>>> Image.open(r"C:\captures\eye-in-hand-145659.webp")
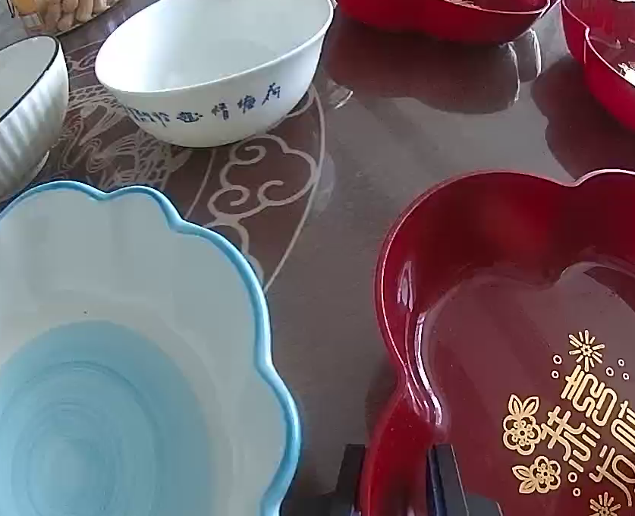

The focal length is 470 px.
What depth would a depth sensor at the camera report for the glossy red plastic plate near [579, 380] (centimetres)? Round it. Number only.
14
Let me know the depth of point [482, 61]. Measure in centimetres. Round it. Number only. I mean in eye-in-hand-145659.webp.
27
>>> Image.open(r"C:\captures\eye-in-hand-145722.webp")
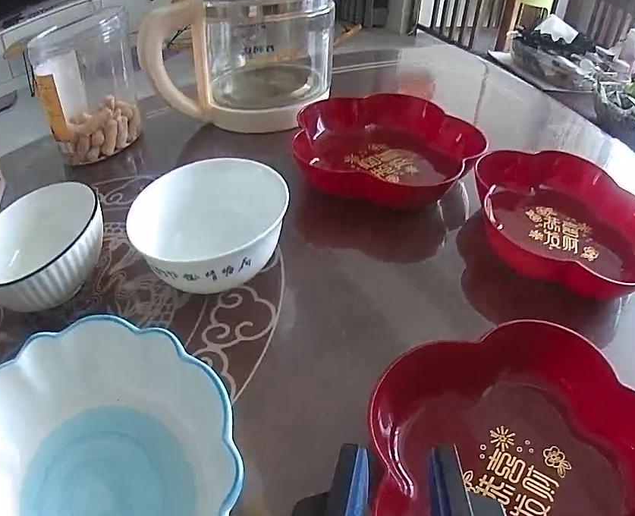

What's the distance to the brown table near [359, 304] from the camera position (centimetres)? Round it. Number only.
31
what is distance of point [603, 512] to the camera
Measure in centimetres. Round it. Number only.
19
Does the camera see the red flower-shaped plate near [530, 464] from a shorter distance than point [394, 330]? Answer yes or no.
Yes.
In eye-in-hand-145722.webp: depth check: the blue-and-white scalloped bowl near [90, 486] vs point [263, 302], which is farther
point [263, 302]
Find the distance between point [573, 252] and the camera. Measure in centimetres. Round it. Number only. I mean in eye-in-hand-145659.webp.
16
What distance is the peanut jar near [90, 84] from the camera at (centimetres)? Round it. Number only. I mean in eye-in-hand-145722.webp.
43
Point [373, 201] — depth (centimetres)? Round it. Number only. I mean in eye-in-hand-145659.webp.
20
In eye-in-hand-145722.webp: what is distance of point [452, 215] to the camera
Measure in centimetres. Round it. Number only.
39
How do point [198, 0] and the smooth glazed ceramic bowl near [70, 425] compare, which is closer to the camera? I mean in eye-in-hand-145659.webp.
smooth glazed ceramic bowl near [70, 425]
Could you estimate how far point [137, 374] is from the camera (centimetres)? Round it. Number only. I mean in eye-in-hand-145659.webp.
15
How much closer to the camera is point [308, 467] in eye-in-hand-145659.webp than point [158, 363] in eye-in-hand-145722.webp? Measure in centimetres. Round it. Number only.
9
